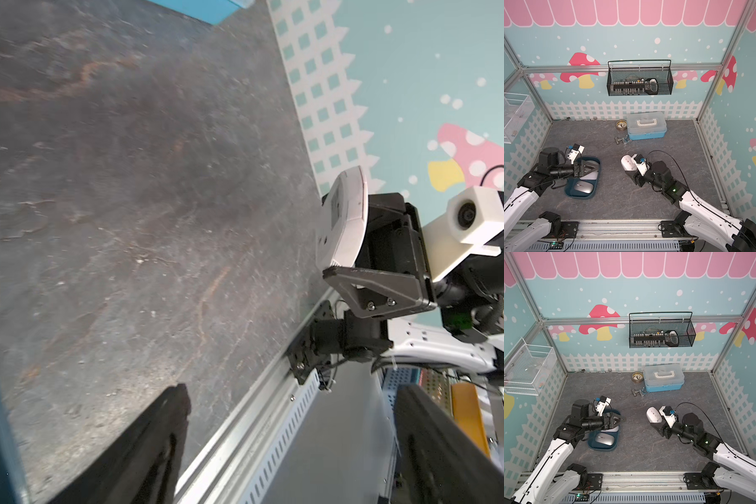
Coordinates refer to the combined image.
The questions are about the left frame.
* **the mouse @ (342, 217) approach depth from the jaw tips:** 13.1 centimeters.
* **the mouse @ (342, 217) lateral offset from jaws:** 4.1 centimeters right.
